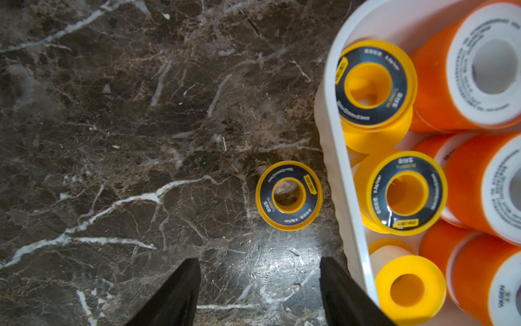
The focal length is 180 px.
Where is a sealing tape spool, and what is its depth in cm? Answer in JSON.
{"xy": [290, 218], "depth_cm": 15.6}
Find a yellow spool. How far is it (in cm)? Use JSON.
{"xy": [400, 181], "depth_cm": 13.5}
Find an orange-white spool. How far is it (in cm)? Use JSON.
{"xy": [471, 189], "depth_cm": 12.1}
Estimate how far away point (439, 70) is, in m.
0.115
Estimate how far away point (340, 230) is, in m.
0.162
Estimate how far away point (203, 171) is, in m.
0.171
